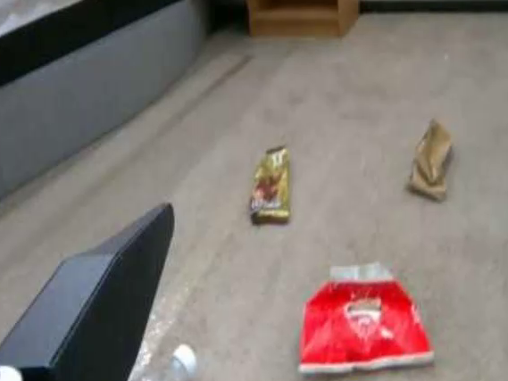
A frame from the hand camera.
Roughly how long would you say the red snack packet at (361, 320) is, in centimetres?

14.5 centimetres end to end.

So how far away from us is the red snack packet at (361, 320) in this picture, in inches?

Maybe 21.7 inches.

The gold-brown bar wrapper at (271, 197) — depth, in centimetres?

The camera is 84.1 centimetres from the gold-brown bar wrapper at (271, 197).

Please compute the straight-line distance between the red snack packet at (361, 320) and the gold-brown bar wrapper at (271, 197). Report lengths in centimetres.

Approximately 33.6 centimetres.

